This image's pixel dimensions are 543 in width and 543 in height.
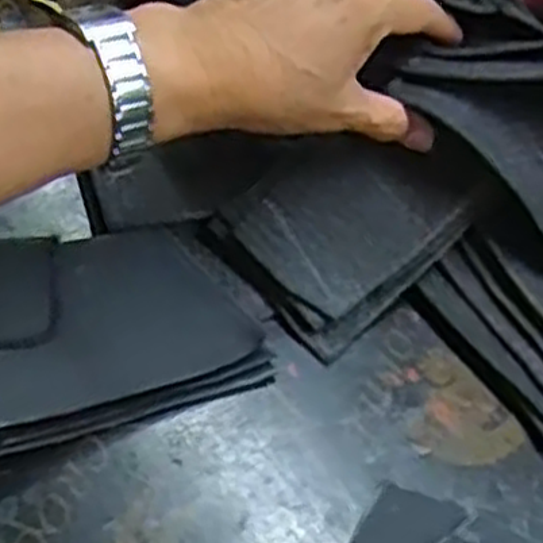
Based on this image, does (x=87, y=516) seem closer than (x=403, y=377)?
Yes

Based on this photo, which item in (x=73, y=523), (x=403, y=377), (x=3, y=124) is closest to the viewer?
(x=3, y=124)

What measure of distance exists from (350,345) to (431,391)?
4.1cm

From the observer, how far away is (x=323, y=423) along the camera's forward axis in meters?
0.420

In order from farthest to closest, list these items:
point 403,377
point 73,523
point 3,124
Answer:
point 403,377, point 73,523, point 3,124

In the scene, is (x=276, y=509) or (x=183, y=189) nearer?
(x=276, y=509)

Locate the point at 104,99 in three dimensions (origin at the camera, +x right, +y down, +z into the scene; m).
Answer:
(-0.061, -0.063, 0.350)

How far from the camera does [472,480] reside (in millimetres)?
409

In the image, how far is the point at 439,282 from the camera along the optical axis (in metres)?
0.455

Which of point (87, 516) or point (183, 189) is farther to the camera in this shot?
point (183, 189)

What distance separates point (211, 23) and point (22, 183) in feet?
0.323

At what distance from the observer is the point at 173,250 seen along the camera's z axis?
17.49 inches

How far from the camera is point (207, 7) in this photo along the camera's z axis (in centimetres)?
39.0

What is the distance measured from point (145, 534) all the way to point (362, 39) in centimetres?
21.5

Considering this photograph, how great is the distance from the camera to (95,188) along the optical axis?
0.442m

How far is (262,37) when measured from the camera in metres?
0.380

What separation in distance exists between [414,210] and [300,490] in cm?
13.9

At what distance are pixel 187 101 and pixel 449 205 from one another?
14.3 cm

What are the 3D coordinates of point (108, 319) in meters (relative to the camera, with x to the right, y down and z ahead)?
(-0.069, 0.020, 0.410)

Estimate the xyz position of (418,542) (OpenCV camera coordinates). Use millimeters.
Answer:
(56, 104, 385)

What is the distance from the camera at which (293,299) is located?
17.29 inches

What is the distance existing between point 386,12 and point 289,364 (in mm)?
158

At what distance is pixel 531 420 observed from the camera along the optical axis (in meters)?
0.425
